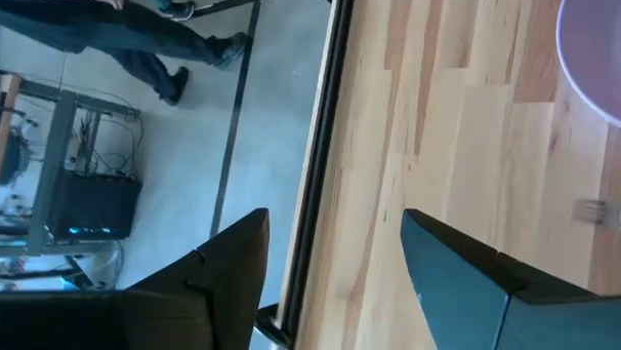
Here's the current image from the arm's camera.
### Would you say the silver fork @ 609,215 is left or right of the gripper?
right

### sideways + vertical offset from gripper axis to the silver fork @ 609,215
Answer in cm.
26.6 cm to the right and 9.0 cm down

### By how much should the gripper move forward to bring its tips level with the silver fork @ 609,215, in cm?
about 17.7 cm

